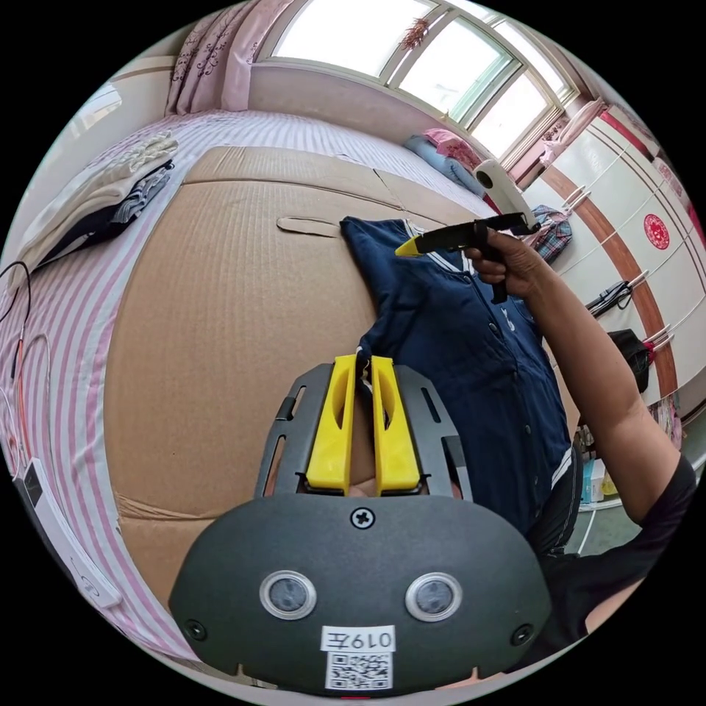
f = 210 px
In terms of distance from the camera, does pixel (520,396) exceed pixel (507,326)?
No

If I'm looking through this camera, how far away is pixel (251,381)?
8.3 inches

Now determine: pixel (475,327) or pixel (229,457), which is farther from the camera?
Pixel (475,327)

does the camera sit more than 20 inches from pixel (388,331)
No

